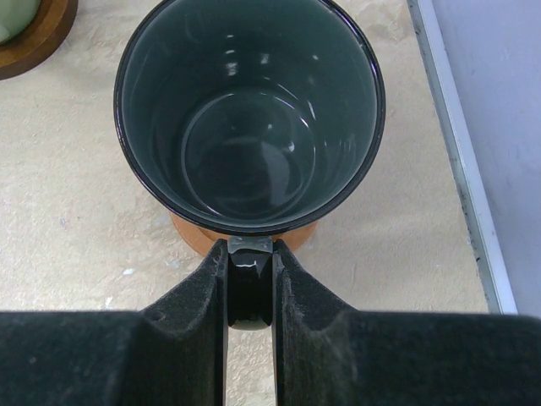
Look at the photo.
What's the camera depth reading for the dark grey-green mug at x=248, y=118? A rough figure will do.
7 inches
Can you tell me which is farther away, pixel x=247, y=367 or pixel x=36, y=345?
Pixel x=247, y=367
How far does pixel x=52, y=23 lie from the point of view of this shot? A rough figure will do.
9 inches
